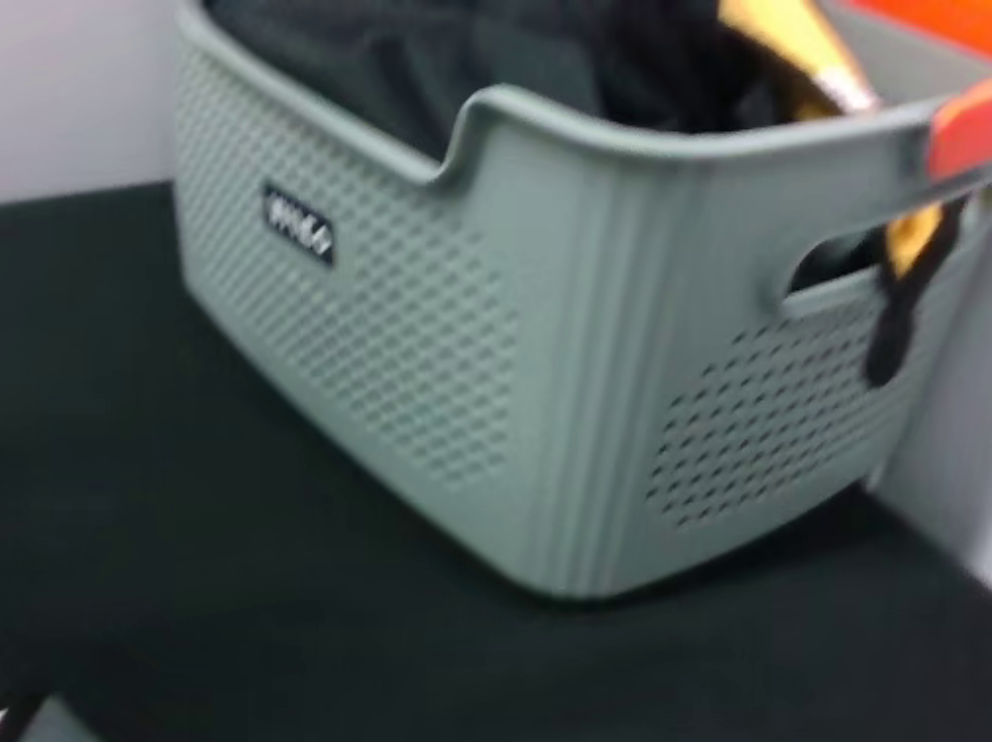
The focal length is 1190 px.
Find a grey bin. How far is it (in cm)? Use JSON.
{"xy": [547, 324], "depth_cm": 39.2}
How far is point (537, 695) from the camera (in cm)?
41.9
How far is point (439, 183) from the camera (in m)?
0.397
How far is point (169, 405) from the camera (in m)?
0.542
